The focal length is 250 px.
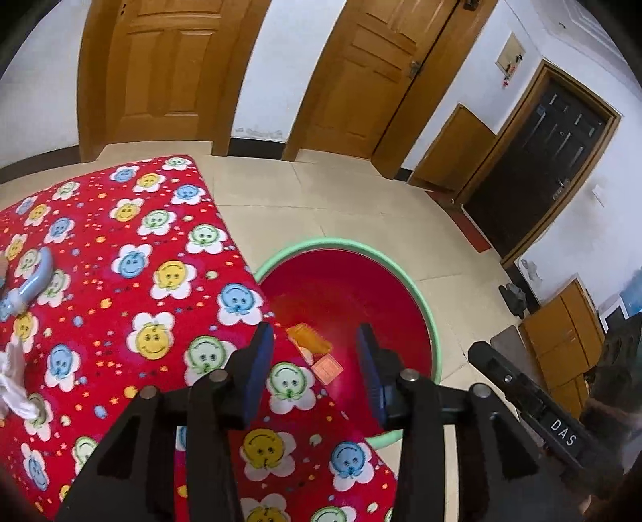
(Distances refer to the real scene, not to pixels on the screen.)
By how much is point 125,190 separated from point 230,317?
0.20 m

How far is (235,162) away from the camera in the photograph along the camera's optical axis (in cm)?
130.7

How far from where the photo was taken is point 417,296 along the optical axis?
305mm

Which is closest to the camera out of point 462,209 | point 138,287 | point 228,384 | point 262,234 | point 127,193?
point 228,384

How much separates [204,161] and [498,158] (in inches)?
101.43

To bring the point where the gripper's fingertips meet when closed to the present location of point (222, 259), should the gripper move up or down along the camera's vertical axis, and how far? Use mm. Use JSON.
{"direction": "up", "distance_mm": 40}

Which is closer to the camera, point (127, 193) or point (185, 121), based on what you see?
point (127, 193)

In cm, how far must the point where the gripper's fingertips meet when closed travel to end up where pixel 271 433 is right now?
7.9

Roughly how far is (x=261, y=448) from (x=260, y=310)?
10.4 centimetres

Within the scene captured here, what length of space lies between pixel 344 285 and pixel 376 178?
1.68 metres

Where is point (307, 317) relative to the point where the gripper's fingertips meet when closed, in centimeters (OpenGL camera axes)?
(-1.9, -5.5, -28.9)

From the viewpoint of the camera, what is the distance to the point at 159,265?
0.573 feet

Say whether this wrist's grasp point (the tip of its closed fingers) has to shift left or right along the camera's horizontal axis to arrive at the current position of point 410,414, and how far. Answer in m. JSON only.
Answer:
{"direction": "right", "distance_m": 0.028}

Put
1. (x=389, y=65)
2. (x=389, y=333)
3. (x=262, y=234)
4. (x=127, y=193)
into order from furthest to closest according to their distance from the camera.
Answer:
(x=389, y=65), (x=262, y=234), (x=389, y=333), (x=127, y=193)

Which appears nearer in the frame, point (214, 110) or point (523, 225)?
point (214, 110)

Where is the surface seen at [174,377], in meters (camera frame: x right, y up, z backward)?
(-0.094, -0.073, -0.129)

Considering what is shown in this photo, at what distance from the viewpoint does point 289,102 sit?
1.17 m

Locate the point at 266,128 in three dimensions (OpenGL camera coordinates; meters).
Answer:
(-0.303, 0.803, -1.269)

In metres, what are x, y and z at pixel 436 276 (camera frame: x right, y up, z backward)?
(0.680, -0.065, -1.303)

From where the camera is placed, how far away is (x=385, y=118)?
1.70 m

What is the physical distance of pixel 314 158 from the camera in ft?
5.46

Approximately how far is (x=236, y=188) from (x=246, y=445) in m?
1.22

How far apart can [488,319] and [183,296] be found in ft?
5.32

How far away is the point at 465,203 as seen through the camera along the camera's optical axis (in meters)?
2.25

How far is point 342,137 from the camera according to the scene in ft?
5.69

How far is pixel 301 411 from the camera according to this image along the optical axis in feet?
0.48
